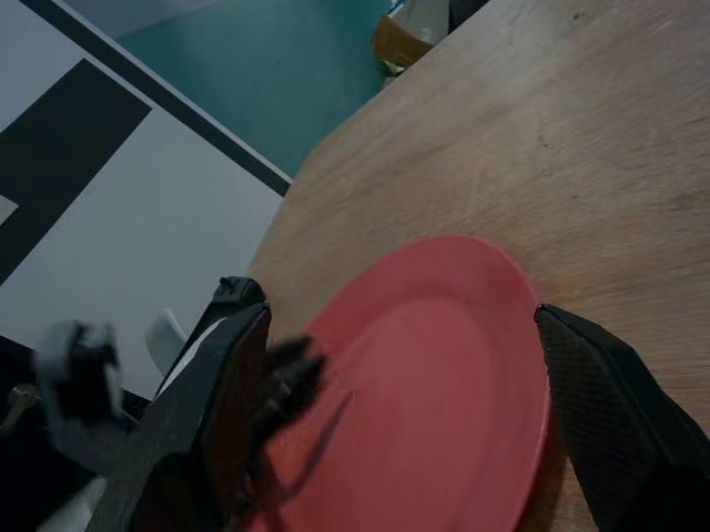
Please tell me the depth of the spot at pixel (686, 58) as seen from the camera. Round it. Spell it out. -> twenty centimetres
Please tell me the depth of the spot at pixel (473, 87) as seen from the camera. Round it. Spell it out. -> thirty-seven centimetres
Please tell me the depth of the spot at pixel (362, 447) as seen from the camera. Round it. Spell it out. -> twenty-two centimetres
